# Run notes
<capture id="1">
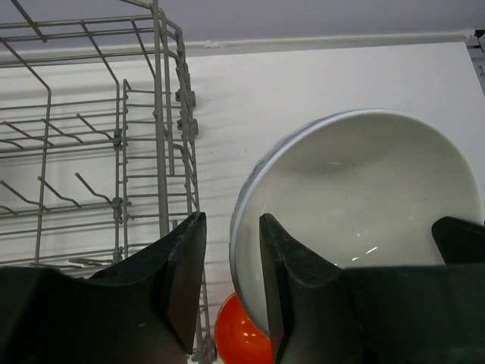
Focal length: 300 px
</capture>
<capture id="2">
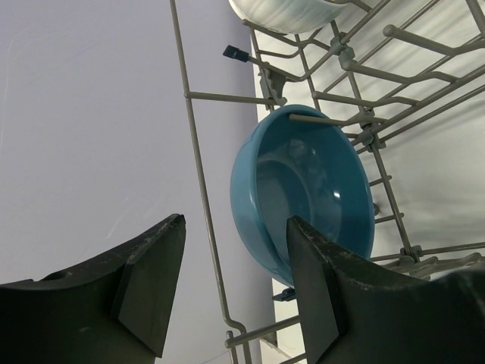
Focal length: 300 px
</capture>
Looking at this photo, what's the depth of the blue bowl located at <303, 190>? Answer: 22.4cm
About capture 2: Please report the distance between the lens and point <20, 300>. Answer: 4.5cm
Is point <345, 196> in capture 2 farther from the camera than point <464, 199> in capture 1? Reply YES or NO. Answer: YES
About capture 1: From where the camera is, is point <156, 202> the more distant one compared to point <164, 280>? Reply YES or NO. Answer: YES
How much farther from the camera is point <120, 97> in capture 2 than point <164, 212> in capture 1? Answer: 15.3cm
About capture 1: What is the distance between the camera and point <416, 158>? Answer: 14.3cm
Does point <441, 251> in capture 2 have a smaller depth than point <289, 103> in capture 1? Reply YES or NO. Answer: YES
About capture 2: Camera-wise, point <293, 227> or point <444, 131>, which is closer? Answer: point <293, 227>
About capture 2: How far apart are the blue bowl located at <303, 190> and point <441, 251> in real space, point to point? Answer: 10.1cm
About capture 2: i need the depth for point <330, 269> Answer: 7.9cm
